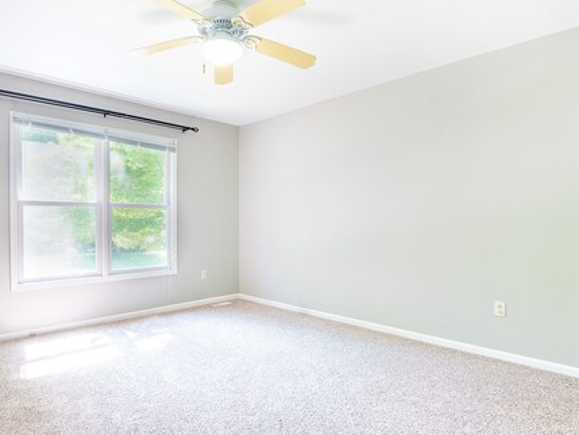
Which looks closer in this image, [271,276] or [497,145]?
[497,145]

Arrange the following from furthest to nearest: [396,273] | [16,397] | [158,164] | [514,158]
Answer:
[158,164], [396,273], [514,158], [16,397]

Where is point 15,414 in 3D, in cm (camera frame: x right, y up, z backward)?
(-155, -111, -195)

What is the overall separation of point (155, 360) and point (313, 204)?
239 cm

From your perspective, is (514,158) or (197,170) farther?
(197,170)

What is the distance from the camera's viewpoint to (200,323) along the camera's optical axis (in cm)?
382

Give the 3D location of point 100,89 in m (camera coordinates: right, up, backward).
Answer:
(-1.96, 1.31, -3.77)

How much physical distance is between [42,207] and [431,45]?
3.75 metres

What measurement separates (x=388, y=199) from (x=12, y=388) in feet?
11.0

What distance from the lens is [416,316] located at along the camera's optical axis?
3.40m

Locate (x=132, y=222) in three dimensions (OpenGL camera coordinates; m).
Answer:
(-1.81, -0.06, -4.12)

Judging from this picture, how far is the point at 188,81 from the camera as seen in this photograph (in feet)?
11.7

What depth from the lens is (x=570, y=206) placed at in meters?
2.67

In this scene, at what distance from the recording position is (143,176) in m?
4.22

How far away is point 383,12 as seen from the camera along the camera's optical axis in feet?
8.09

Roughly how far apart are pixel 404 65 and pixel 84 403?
3.52 m

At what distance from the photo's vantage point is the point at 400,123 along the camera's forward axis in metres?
3.58

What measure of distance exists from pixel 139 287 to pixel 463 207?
3476 mm

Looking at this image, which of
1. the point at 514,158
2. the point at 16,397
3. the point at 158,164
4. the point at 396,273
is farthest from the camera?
the point at 158,164

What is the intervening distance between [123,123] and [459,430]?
13.4 ft

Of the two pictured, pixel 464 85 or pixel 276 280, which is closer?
pixel 464 85

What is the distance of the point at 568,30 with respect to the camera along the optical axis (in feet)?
8.93

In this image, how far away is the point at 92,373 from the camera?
252 cm
